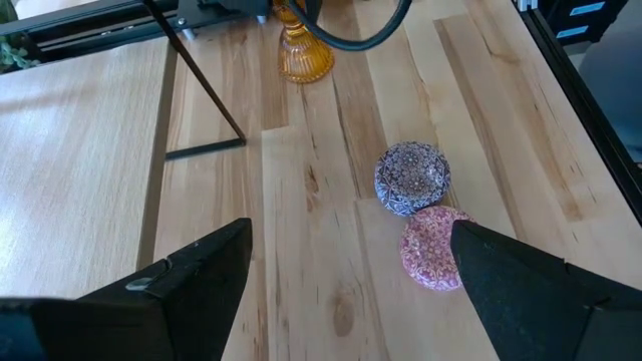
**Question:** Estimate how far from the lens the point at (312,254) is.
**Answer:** 298 mm

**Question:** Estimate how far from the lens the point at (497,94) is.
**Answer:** 335 mm

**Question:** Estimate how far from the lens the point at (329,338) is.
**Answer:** 265 mm

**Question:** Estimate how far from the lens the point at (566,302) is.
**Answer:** 62 mm

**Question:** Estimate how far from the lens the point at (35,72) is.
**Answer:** 242 mm

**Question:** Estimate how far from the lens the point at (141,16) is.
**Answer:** 473 mm

